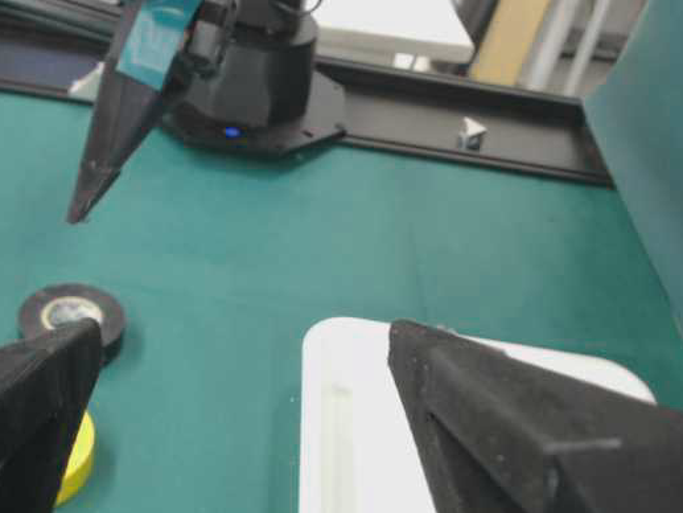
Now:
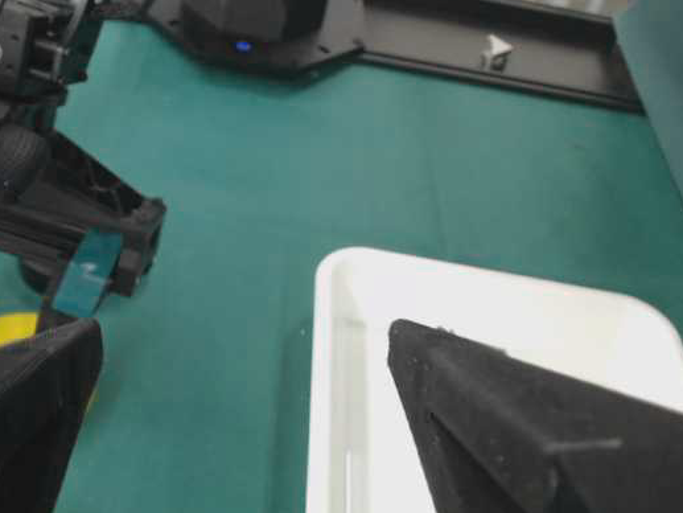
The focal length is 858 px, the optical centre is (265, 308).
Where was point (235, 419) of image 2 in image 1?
[228, 485]
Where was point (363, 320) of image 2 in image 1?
[349, 388]
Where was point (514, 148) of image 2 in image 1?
[491, 223]
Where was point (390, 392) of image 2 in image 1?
[377, 456]
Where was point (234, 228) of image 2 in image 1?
[224, 302]
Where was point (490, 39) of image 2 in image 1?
[466, 121]
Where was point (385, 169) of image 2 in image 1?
[368, 245]
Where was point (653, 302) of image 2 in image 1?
[628, 365]
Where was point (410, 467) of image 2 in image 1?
out of view
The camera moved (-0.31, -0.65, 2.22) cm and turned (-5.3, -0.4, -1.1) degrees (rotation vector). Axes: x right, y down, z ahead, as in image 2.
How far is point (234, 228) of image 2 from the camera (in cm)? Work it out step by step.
Same point in image 1: (224, 302)
Lens distortion: small
Corrected for the turn = (224, 302) rotated by (5.3, 0.4, 1.1) degrees = (231, 222)
Disparity in y = 222 − 228 = -6 px, too small to triangulate
Depth ≈ 56.7 cm
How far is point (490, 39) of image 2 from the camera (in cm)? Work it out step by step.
Same point in image 1: (466, 121)
Lens distortion: small
Corrected for the turn = (466, 121) rotated by (5.3, 0.4, 1.1) degrees = (482, 40)
Disparity in x = 482 − 490 = -8 px, too small to triangulate
Depth ≈ 81.2 cm
